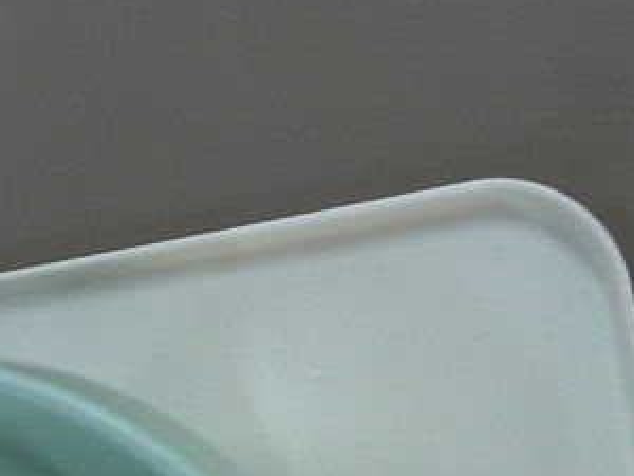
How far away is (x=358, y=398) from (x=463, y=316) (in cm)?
4.0

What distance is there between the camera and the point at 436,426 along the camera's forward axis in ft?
0.92

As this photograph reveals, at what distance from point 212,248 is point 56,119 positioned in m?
0.07

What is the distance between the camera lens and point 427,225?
27.9cm

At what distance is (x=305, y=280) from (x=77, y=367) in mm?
83

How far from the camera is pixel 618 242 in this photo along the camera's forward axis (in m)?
0.27

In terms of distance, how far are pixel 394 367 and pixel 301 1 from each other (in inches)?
4.42

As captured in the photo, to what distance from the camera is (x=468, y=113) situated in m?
0.28

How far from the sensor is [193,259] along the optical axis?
11.81 inches

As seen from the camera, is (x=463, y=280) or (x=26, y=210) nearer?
(x=463, y=280)

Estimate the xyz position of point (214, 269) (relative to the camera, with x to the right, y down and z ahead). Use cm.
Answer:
(-3.1, 1.0, 29.8)

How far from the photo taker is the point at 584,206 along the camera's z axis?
0.27 m

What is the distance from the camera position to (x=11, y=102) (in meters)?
0.32

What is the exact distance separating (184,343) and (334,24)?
108mm

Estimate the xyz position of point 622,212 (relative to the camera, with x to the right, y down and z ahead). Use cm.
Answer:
(8.3, -0.7, 26.9)

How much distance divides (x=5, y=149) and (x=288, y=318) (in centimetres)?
11.4

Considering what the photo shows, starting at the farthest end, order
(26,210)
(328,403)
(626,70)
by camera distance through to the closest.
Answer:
(26,210) → (328,403) → (626,70)

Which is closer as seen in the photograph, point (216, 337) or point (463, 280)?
point (463, 280)

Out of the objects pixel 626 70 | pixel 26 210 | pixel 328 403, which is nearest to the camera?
pixel 626 70

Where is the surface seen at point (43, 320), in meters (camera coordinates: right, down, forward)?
(-0.089, 0.027, 0.316)

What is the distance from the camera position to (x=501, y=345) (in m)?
0.28

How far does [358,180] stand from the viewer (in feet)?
0.95

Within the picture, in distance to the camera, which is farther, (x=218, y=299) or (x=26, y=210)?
(x=26, y=210)
